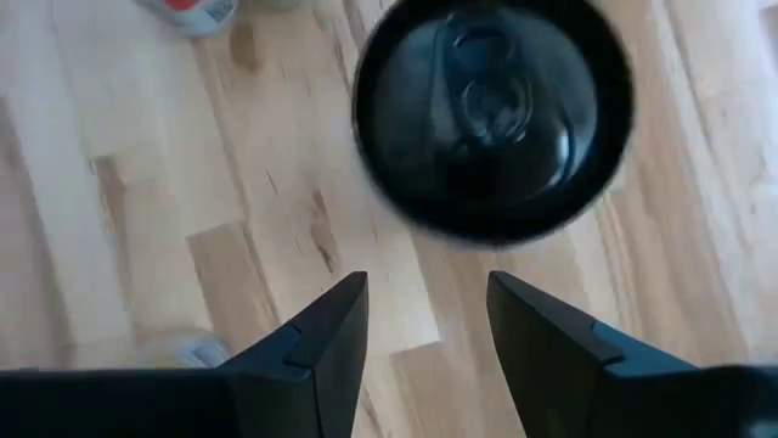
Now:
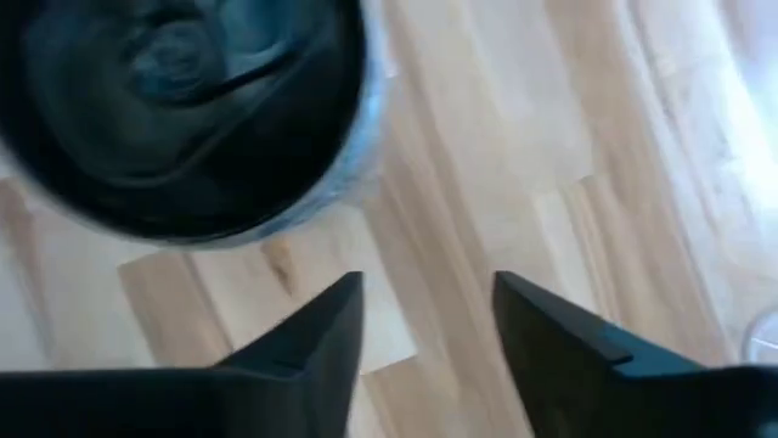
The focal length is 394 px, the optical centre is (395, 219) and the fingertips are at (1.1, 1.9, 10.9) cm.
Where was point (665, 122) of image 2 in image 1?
[702, 141]
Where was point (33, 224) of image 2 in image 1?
[126, 195]
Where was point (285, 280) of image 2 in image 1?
[328, 260]
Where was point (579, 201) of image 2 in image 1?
[609, 212]
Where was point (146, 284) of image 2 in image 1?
[209, 254]
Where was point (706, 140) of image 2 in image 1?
[743, 160]
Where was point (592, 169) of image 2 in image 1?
[624, 184]
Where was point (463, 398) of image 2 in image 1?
[481, 386]
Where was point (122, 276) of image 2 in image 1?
[190, 245]
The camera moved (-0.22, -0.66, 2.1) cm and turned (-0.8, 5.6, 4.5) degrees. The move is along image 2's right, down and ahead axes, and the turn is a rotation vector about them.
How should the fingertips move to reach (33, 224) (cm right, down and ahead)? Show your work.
Match in image 1: (126, 195)
Lens distortion: small
Corrected for the turn = (126, 195) rotated by (0.8, -5.6, -4.5) degrees = (64, 212)
Parallax in x = 64 - 33 = 31 px
Pixels from centre = 64 - 395 = -331 px
Depth = (focal length * move right - pixels from centre * move ahead) / parallax = (394 * (-0.22) - (-331) * 2.1) / 31 = (-86.68 - (-695.1)) / 31 = 608.42 / 31 = 19.6 cm
Right of the camera: about -18.3 cm
Down from the camera: about 0.3 cm
Offset = (right, down, depth) - fingertips = (-18.3, 0.3, 19.6) - (1.1, 1.9, 10.9) = (-19.4, -1.6, 8.7) cm
Between the fingers? no
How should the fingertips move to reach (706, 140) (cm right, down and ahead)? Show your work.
Match in image 1: (743, 160)
Lens distortion: small
Corrected for the turn = (743, 160) rotated by (0.8, -5.6, -4.5) degrees = (675, 135)
Parallax in x = 675 - 706 = -31 px
Pixels from centre = 675 - 395 = 280 px
Depth = (focal length * move right - pixels from centre * move ahead) / parallax = (394 * (-0.22) - 280 * 2.1) / (-31) = (-86.68 - 588) / (-31) = -674.68 / (-31) = 21.8 cm
Right of the camera: about 17.5 cm
Down from the camera: about -4.4 cm
Offset = (right, down, depth) - fingertips = (17.5, -4.4, 21.8) - (1.1, 1.9, 10.9) = (16.4, -6.3, 10.9) cm
Between the fingers? no
